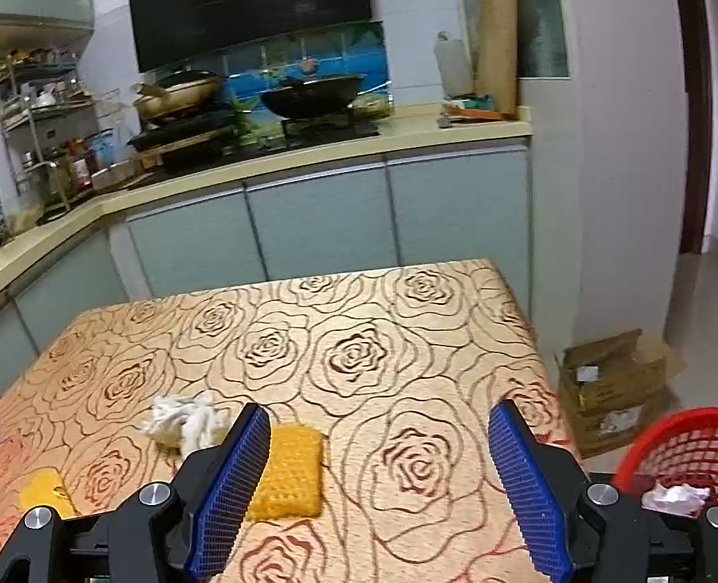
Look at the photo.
Who is nearer to the camera, the table at (383, 568) or the cardboard box at (617, 387)? Format: JSON -> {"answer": "table"}
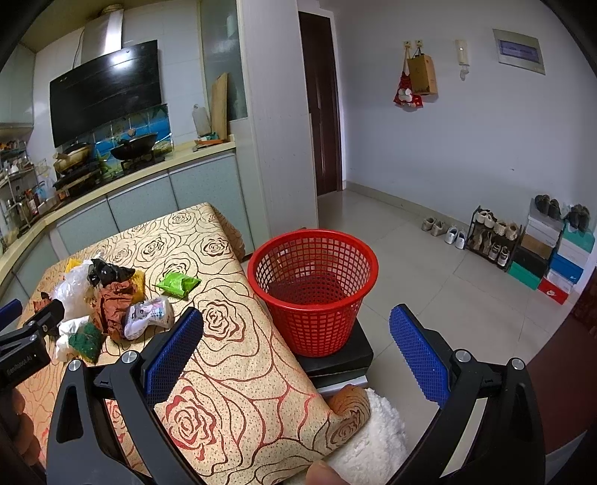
Who is nearer to the camera, the point at (188, 119) or the point at (372, 373)? Format: JSON -> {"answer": "point at (372, 373)"}
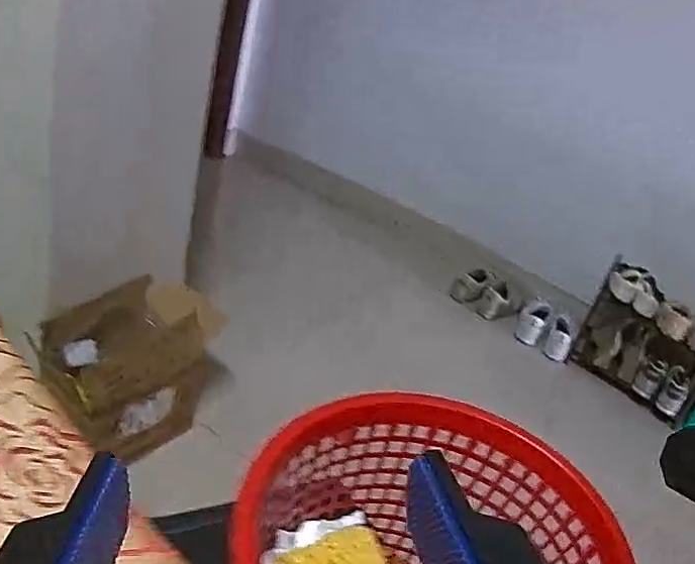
Who is nearer to the camera, the point at (419, 246) or the point at (181, 369)? Format: JSON -> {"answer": "point at (181, 369)"}
